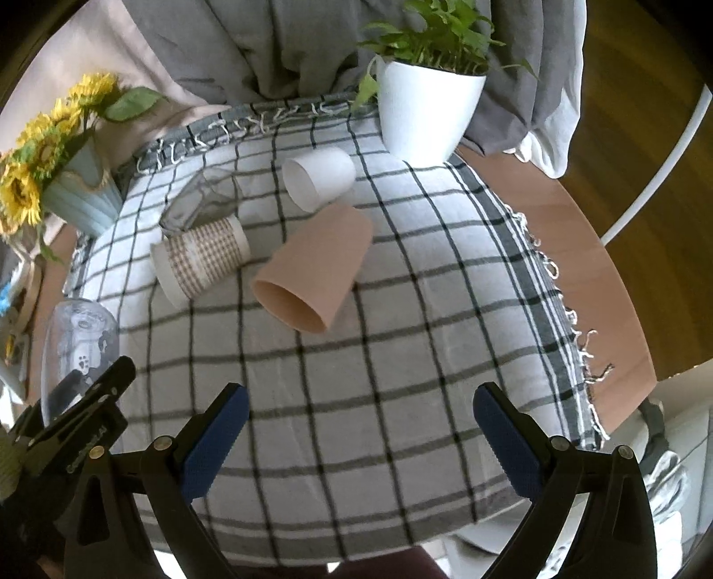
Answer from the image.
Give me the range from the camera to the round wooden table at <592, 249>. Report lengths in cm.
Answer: approx. 30.5 cm
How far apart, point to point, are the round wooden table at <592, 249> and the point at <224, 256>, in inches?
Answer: approx. 19.5 in
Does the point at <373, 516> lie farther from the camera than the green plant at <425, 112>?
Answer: nope
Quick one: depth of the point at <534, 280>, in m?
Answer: approx. 0.269 m
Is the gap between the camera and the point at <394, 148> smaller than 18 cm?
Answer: nope
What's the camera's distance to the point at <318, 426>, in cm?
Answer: approx. 21.2 cm
